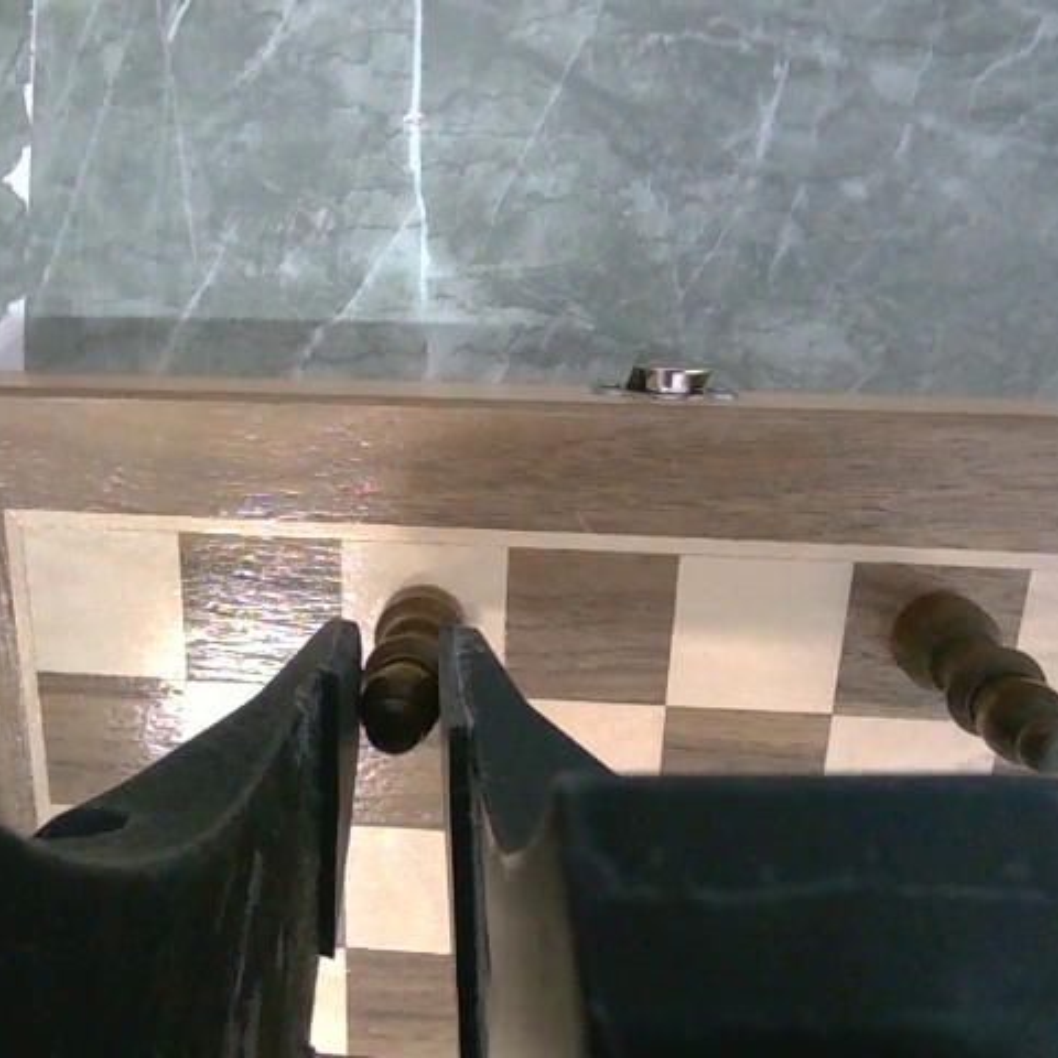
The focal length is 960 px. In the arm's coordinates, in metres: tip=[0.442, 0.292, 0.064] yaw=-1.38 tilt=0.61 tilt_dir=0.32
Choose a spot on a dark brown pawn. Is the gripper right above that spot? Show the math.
Dark brown pawn: at (397, 706)
Spot straight below the gripper: (416, 602)
Offset right in the picture ≈ 0.000 m
Offset up in the picture ≈ -0.008 m
Picture right, in the arm's axes = (cos(yaw), sin(yaw)) = (cos(-1.38), sin(-1.38)) = (0.190, -0.982)
Picture up, in the arm's axes = (-sin(yaw), cos(yaw)) = (0.982, 0.190)
Move = offset right · picture right + offset up · picture up = 0.000 · (0.190, -0.982) + (-0.008) · (0.982, 0.190) = (-0.008, -0.002) m
Goal = tip + move = (0.442, 0.292) + (-0.008, -0.002) = (0.434, 0.290) m
Length of the move = √((-0.008)² + (-0.002)²) = 0.008 m
Lined up (within 0.02 m)? 0.008 < 0.02, so yes
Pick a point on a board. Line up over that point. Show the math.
Board: at (691, 640)
Spot straight below the gripper: (416, 602)
Offset right in the picture ≈ 0.050 m
Offset up in the picture ≈ -0.010 m
Picture right, in the arm's axes = (cos(yaw), sin(yaw)) = (cos(-1.38), sin(-1.38)) = (0.190, -0.982)
Picture up, in the arm's axes = (-sin(yaw), cos(yaw)) = (0.982, 0.190)
Move = offset right · picture right + offset up · picture up = 0.050 · (0.190, -0.982) + (-0.010) · (0.982, 0.190) = (0.000, -0.051) m
Goal = tip + move = (0.442, 0.292) + (0.000, -0.051) = (0.442, 0.241) m
Length of the move = √(0.000² + (-0.051)²) = 0.051 m
Lined up already (within 0.02 m)? 0.051 ≥ 0.02, so no
